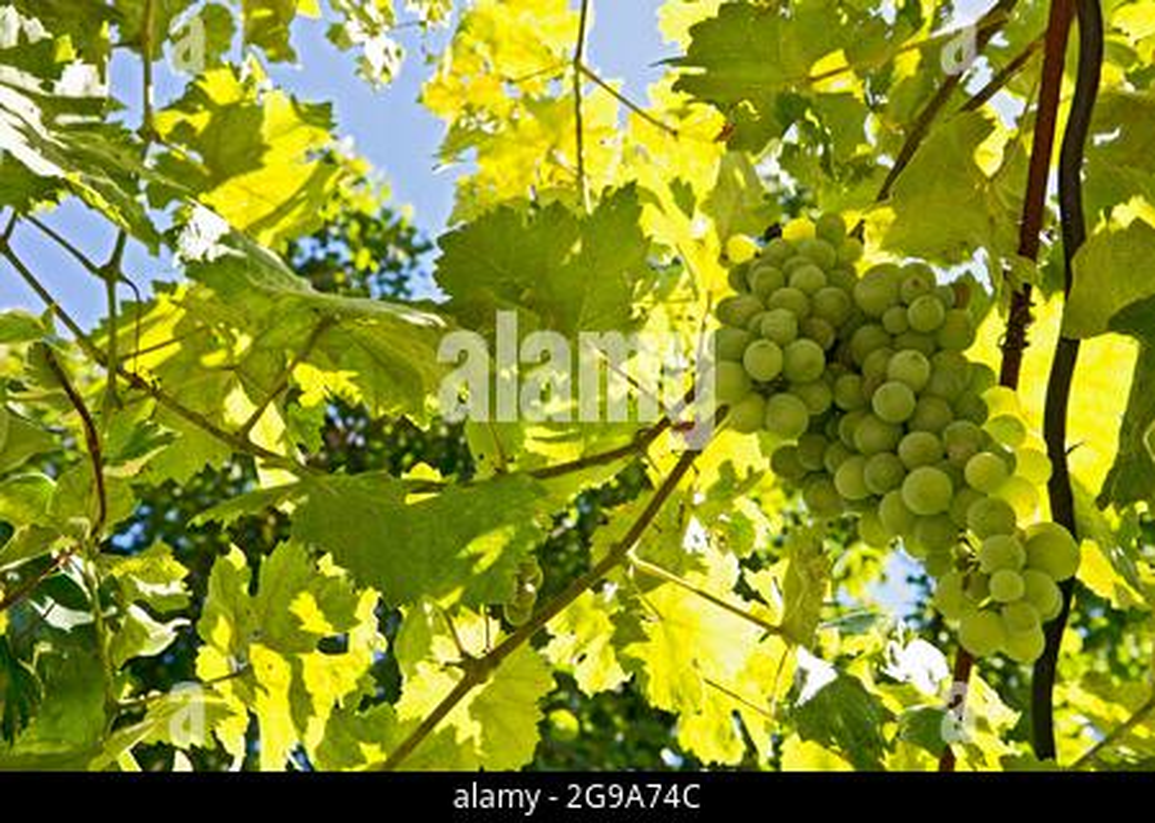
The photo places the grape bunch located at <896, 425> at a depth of 0.79 m.
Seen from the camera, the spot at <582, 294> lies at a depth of 0.91 m.
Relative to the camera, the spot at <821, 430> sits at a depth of 0.83 m.
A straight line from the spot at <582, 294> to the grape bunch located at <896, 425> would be 0.17 m long.
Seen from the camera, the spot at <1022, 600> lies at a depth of 0.74 m.
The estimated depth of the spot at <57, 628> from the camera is 1.05 m.
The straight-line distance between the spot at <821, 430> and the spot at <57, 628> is 0.42 m.
